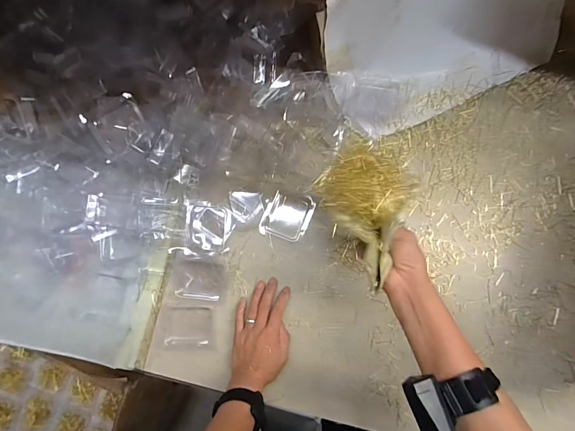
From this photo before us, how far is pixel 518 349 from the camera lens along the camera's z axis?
1.786ft

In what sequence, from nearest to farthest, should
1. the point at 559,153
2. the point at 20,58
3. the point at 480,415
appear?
the point at 480,415, the point at 20,58, the point at 559,153

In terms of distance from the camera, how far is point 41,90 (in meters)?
0.510

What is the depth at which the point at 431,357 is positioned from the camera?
391 mm

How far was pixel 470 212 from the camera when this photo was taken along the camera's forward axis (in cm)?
57.6

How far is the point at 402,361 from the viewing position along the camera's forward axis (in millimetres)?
546

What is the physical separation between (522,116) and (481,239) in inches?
9.44

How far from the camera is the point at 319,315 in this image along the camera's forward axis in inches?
22.01

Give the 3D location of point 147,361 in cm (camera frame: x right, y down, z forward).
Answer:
(-23.2, 24.1, 55.8)

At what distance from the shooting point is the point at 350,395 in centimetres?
54.2

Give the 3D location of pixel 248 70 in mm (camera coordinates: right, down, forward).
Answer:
(-62, -231, 540)

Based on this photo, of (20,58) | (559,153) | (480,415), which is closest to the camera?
(480,415)

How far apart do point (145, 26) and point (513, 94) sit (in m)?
0.625

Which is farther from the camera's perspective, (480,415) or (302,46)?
(302,46)

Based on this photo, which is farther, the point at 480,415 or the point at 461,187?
the point at 461,187

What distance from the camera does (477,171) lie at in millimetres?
588

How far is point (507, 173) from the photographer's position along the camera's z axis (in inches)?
23.04

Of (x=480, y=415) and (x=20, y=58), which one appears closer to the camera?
(x=480, y=415)

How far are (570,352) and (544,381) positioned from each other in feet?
0.211

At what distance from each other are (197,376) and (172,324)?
9.3 cm

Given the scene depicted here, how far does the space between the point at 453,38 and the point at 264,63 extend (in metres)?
0.331

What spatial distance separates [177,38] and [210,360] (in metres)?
0.503

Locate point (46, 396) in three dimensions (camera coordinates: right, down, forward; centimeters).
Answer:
(-45.8, 34.4, 64.1)
